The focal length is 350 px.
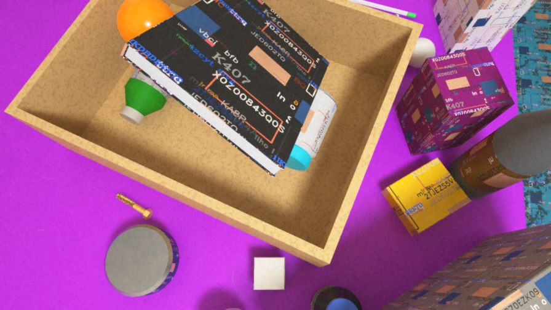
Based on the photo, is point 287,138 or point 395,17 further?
point 395,17

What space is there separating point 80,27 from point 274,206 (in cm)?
33.7

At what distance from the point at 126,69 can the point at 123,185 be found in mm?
189

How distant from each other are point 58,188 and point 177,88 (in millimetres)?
340

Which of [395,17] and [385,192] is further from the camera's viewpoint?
[385,192]

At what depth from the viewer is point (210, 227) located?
46.5cm

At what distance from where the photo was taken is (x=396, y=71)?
39.6 centimetres

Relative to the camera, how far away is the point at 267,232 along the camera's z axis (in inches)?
13.45

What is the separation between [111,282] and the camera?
413 mm

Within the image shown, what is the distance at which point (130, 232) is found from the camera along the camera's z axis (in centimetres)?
43.2

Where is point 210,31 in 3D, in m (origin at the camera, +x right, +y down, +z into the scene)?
(-0.060, -0.113, 0.320)

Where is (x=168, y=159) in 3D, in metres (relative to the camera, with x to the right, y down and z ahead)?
(-0.153, 0.007, 0.497)

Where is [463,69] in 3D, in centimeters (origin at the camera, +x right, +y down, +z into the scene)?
(20.7, -9.4, 38.4)

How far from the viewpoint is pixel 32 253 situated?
46.3cm

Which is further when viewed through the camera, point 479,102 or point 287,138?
point 479,102

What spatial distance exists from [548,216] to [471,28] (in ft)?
4.029

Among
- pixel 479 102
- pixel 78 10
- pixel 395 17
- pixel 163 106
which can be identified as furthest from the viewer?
pixel 78 10

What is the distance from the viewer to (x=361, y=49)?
487mm

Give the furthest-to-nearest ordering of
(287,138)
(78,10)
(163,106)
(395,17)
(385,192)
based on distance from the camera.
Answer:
(78,10)
(163,106)
(385,192)
(395,17)
(287,138)

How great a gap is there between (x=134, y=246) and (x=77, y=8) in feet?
1.432

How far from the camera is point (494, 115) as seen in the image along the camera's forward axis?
39.3 cm

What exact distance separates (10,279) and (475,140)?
65.5 cm

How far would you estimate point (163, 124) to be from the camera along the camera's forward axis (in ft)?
1.691
